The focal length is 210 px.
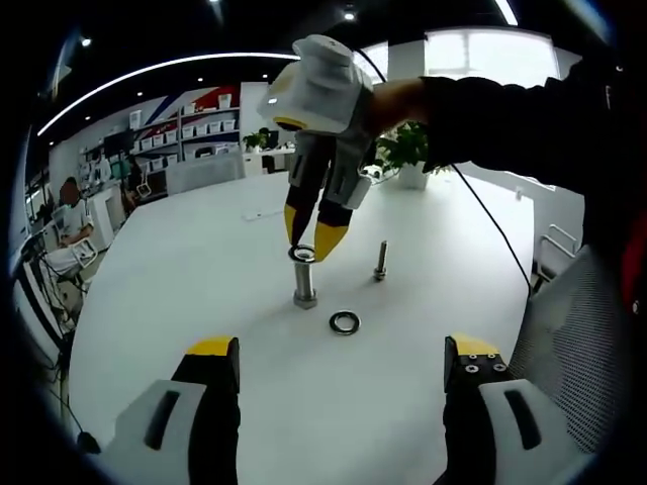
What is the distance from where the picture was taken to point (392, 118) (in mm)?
166

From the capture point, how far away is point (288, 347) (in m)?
0.205

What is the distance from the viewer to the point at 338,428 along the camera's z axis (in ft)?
0.423

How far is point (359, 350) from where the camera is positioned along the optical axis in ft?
0.673

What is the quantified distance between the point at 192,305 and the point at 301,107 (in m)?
0.274

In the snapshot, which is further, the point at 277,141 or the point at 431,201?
the point at 277,141

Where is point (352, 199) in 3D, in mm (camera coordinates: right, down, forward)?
(14, -41, 181)

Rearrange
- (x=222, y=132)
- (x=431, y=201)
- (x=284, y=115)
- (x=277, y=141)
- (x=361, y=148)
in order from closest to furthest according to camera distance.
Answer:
(x=284, y=115) → (x=361, y=148) → (x=431, y=201) → (x=277, y=141) → (x=222, y=132)

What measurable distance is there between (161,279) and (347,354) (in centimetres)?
32.7

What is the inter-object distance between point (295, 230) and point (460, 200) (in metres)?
0.813

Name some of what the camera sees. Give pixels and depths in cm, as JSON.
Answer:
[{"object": "large washer", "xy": [301, 254], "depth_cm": 23.5}]

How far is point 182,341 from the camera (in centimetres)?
18.6

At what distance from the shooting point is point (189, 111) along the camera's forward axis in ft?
9.848

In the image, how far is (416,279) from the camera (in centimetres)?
31.6

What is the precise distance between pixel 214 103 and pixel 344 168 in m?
5.064

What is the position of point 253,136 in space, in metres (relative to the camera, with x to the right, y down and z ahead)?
(-1.227, -1.634, 2.707)

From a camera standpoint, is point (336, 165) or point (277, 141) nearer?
point (336, 165)

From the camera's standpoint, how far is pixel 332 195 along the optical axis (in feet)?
0.612
